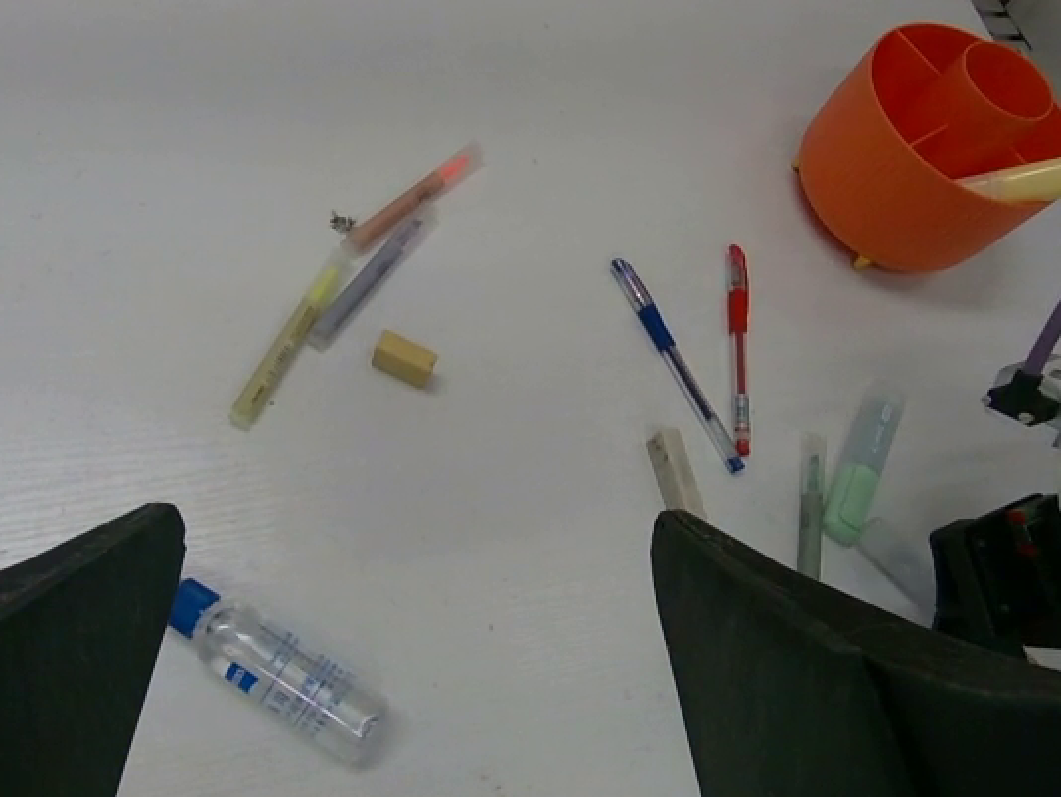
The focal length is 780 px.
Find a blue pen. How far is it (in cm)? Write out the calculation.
Pixel: (622, 271)
Edge pixels: (616, 258), (738, 472)
Apparent span = √((738 − 616)² + (472 − 258)²) = 246 px
True span ≈ 15.0 cm
Distance from the camera = focal length × true span ÷ apparent span = 780 × 15.0 ÷ 246 = 47.6 cm
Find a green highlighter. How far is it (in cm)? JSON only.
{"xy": [871, 436], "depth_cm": 47.2}
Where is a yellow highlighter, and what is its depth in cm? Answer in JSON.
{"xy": [318, 297], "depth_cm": 43.1}
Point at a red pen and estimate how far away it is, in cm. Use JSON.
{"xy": [738, 267], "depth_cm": 50.6}
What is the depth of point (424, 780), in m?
0.351
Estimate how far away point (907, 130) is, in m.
0.489
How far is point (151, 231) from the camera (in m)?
0.429
